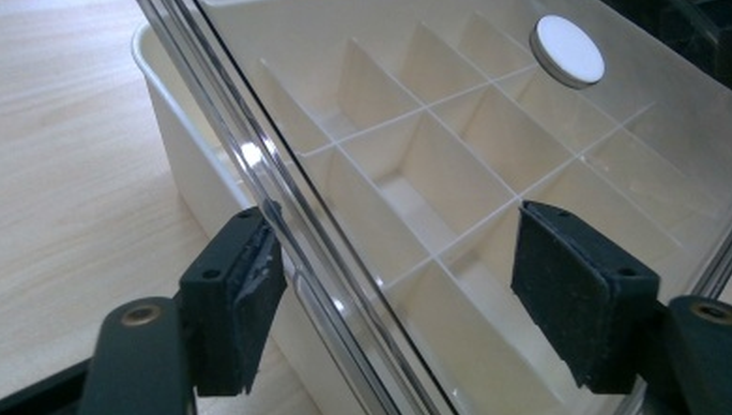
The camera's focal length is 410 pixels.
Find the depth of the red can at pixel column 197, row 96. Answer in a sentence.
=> I can't answer that: there isn't a red can in the photo.
What is the distance between the camera and the cream divided box at pixel column 413, row 184? Tell me briefly.
=> It's roughly 23.4 centimetres from the lens.
